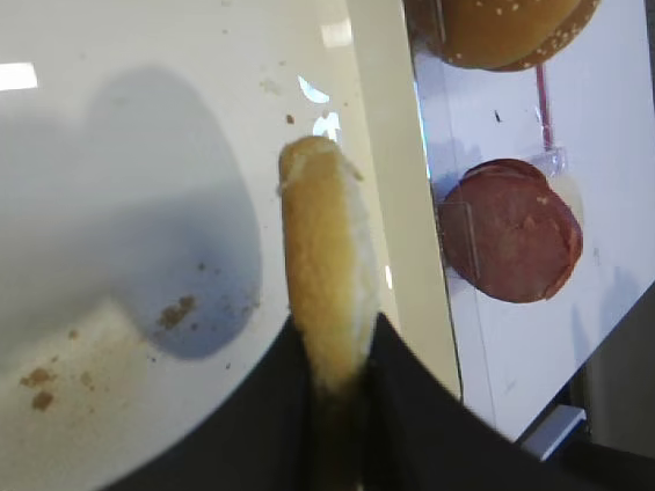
farther from camera (the point at <215, 368> vs the point at <412, 44>) ... The point at <412, 44>
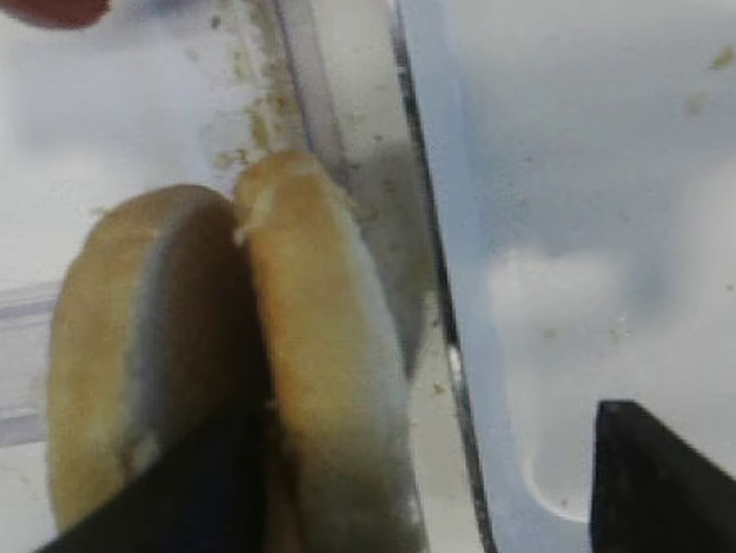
farther from camera (the point at <9, 393> vs the point at <691, 192>) ... The point at <9, 393>
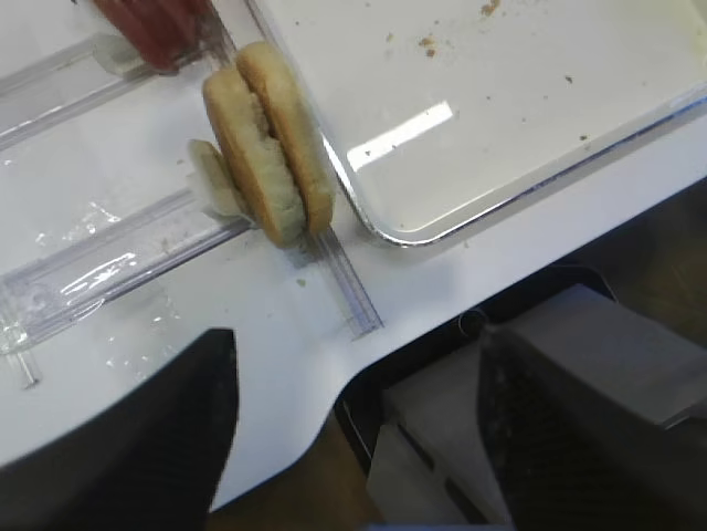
farther from camera (the point at <150, 55> vs the point at <612, 22>) ... The point at <612, 22>
